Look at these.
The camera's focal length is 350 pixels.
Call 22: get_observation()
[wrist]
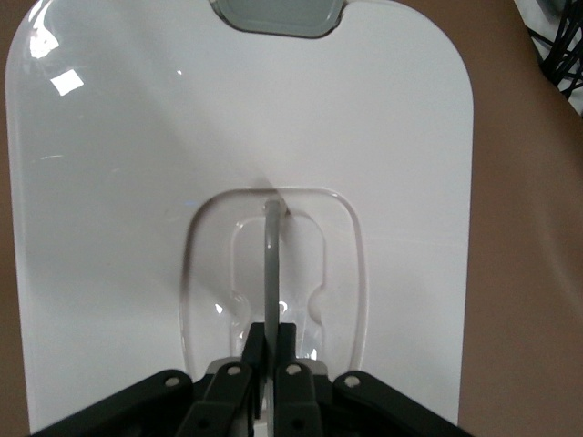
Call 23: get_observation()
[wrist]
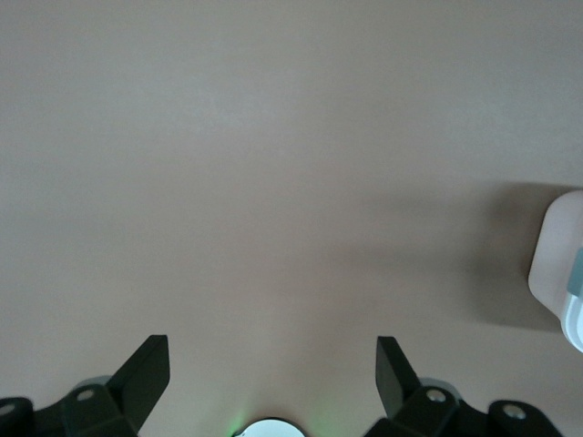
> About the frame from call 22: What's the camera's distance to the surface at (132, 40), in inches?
7.0in
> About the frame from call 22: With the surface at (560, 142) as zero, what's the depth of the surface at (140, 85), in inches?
-11.4in
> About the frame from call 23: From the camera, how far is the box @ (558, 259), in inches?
20.2in
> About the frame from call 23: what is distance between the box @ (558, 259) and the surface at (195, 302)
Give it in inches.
23.7in
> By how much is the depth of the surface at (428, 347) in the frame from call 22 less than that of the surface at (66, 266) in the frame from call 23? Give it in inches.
17.5in
